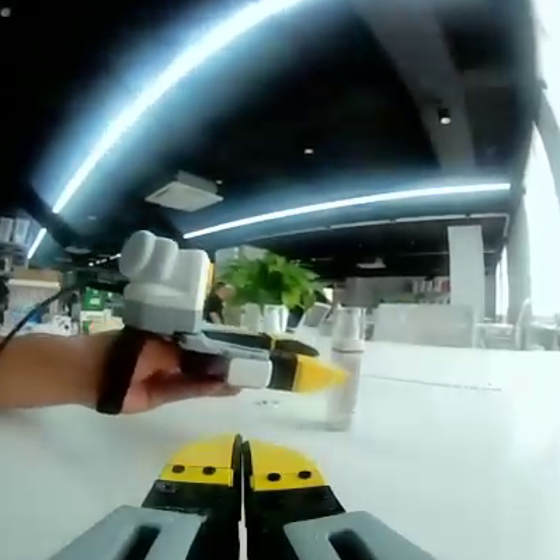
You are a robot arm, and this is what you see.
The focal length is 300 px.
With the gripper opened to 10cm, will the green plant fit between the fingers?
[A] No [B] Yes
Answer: A
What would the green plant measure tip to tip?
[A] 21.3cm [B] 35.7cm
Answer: B
